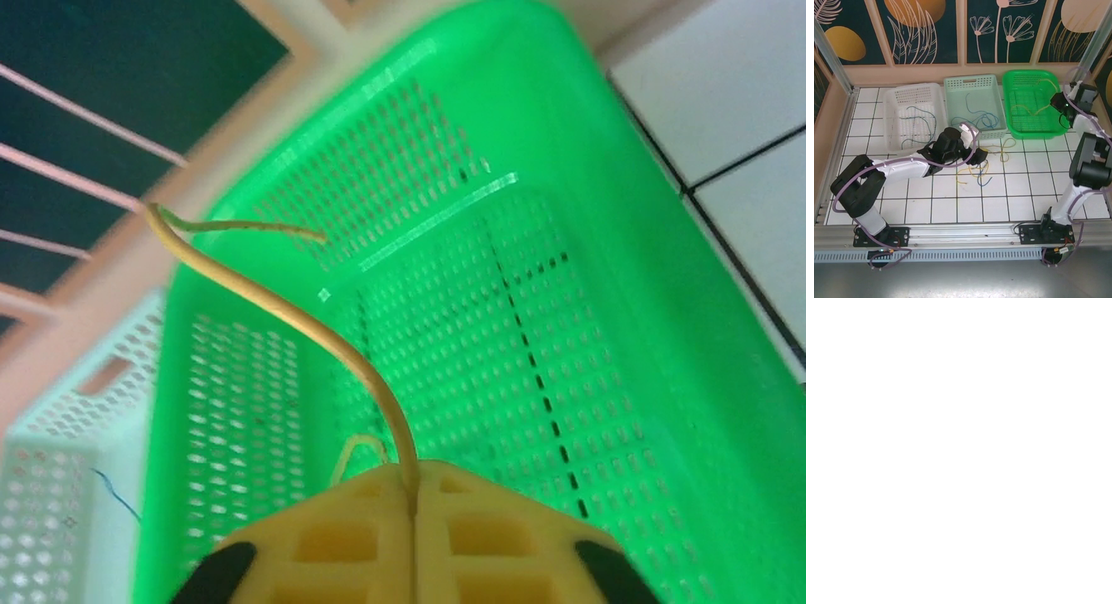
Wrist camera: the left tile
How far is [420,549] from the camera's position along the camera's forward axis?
0.206 feet

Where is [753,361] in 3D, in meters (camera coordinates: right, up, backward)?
(0.080, -0.012, -0.112)

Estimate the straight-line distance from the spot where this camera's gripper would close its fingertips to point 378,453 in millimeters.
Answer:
196

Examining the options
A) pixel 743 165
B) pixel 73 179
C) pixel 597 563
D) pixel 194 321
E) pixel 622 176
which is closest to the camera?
pixel 597 563

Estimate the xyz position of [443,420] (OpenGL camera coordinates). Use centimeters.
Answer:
(2.2, -6.1, -26.6)

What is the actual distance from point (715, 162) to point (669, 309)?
0.141m

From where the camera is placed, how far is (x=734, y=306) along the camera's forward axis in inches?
4.59

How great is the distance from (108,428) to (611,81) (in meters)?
0.510

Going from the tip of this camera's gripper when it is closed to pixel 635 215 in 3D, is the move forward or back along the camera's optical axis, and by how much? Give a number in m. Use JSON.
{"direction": "forward", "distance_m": 0.053}

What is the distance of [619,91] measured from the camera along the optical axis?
0.274m

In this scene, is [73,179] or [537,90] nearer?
[537,90]

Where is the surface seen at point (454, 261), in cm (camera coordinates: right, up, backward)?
(3.1, 2.8, -29.8)

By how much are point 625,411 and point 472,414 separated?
76mm

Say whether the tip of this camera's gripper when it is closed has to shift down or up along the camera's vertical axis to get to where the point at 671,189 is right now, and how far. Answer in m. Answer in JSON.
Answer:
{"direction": "up", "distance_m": 0.067}

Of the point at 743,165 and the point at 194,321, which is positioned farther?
the point at 194,321

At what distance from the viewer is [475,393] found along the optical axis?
261 mm

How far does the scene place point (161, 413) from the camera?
26.6 cm

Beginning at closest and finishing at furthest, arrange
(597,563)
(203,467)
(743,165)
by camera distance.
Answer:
(597,563) → (743,165) → (203,467)

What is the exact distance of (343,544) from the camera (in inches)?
2.84

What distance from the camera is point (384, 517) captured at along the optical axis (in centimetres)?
7.0

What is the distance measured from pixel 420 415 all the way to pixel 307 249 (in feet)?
0.446

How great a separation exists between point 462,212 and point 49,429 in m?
0.429

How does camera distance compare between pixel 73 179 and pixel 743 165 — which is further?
pixel 73 179

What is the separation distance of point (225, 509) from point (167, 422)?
54mm

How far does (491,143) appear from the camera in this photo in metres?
0.267

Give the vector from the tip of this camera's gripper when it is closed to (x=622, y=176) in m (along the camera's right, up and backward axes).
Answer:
(0.065, 0.074, -0.058)

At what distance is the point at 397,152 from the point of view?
281 mm
